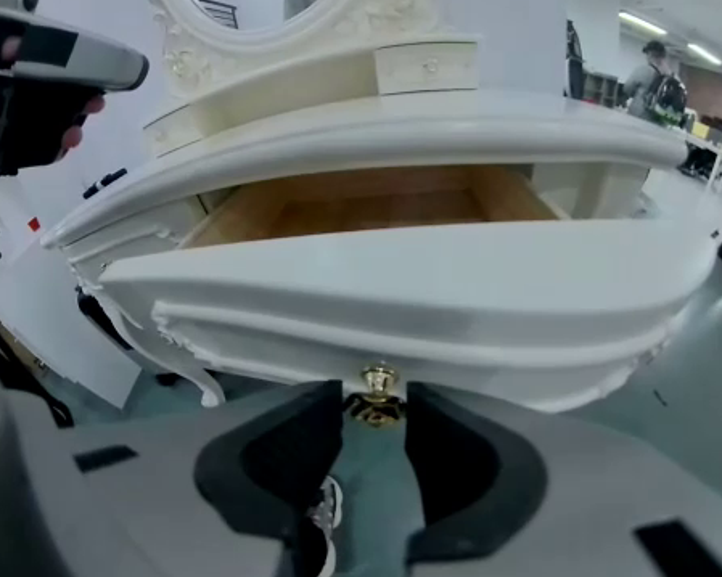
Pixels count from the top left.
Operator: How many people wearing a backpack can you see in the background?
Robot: One.
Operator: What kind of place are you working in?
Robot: You are in a large indoor room with white walls and ceiling strip lights, like a workshop or lab.
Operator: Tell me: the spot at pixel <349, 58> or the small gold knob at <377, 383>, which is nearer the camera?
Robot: Going with the small gold knob at <377, 383>.
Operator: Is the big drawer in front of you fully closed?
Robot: No, it's open.
